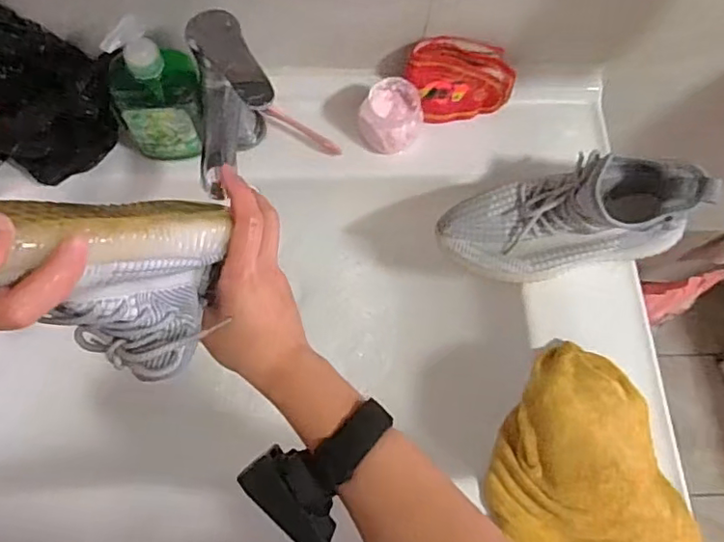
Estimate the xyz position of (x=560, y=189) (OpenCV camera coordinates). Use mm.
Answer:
(186, -77, 548)

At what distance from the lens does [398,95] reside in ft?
1.99

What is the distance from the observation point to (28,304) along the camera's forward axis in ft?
0.81

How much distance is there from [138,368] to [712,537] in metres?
1.46

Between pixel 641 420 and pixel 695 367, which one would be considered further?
pixel 695 367

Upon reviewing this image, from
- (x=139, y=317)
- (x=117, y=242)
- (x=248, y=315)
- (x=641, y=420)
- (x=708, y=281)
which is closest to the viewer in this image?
(x=117, y=242)

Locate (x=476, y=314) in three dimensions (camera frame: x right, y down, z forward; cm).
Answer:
(12.2, 4.7, 62.5)

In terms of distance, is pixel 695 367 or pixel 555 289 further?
pixel 695 367

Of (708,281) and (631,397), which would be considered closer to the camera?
(631,397)

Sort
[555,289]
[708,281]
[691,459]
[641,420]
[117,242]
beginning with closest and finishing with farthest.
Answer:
[117,242] → [641,420] → [555,289] → [708,281] → [691,459]

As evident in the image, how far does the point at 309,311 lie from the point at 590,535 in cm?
36.7

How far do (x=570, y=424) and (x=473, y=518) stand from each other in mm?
174

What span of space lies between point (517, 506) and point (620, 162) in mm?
321

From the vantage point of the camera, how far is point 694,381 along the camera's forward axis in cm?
139.6

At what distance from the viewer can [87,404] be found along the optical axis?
574 mm

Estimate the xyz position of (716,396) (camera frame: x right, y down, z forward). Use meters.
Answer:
(0.811, 0.287, 1.368)

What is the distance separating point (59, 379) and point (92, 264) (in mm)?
351

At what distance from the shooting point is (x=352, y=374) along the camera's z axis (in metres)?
0.67

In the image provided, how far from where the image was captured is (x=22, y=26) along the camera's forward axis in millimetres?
522

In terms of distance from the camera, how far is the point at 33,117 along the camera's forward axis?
21.95 inches

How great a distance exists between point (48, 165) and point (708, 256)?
122.9cm

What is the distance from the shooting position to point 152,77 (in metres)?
0.50

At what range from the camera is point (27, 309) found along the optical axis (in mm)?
249
